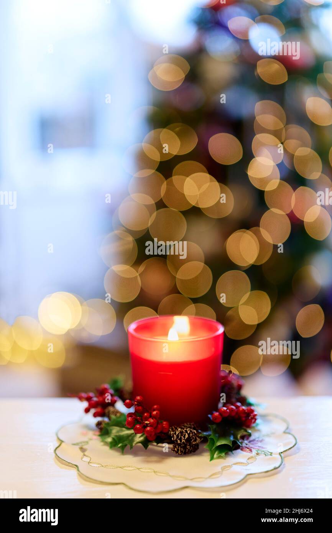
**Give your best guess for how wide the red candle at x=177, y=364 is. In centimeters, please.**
Approximately 7.8 cm

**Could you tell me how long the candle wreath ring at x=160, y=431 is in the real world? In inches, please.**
Approximately 5.5 in

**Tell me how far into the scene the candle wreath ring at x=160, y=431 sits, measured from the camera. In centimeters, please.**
Approximately 53.5 cm

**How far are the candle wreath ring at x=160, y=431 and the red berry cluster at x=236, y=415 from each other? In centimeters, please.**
Approximately 6.5 cm

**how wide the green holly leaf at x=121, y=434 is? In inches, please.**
Approximately 1.1 in

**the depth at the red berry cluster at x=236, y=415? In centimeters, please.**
Approximately 54.7 cm

